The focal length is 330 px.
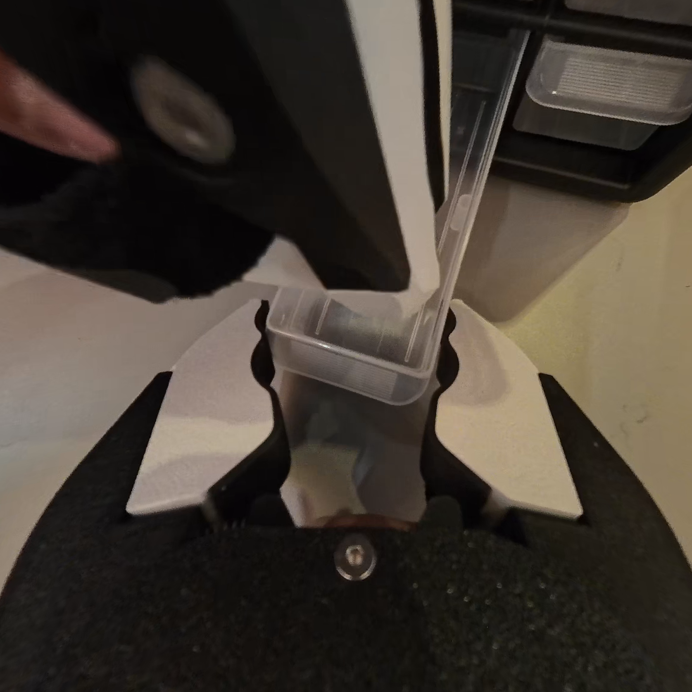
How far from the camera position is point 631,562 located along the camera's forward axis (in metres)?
0.053

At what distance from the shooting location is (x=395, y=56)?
0.111ft

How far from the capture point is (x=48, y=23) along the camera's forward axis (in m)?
0.021

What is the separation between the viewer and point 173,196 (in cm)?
4.2

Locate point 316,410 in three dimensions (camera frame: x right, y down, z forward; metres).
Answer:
(-0.012, 0.027, 0.149)

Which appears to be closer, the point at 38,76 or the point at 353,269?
the point at 38,76

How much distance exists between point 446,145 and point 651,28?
0.276 ft

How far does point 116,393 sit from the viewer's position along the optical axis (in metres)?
0.160

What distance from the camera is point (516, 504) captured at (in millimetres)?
61

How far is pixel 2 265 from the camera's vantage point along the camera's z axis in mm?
181

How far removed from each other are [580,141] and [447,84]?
0.105m

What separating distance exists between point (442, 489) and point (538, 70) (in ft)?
0.463

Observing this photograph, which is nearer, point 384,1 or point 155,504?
point 384,1

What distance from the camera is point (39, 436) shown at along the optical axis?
0.160 metres

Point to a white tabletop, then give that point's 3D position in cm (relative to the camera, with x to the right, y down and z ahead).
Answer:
(48,358), at (-14.2, 0.5, 16.7)

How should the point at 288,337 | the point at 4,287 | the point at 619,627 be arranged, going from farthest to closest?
the point at 4,287, the point at 288,337, the point at 619,627

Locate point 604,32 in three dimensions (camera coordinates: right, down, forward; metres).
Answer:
(0.082, -0.100, 0.096)

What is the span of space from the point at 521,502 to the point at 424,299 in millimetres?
45
